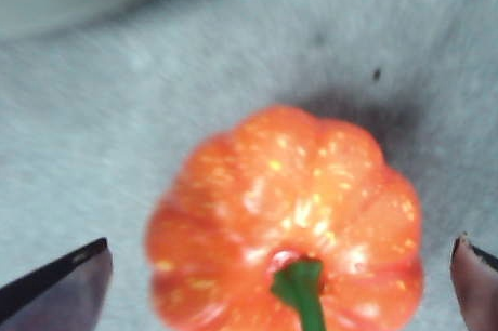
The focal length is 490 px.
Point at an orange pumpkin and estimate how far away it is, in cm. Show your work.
Pixel: (290, 186)
Opposite edges: (148, 259), (420, 228)
Size in pixels = sqrt((420 - 148)**2 + (259 - 228)**2) = 274 px
Real size ~ 7.5 cm
Distance from the camera = focal length * real size / size in pixels = 490 * 7.5 / 274 = 13.4 cm
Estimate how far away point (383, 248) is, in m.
0.127
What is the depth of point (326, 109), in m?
0.180
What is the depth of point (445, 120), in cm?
17.6
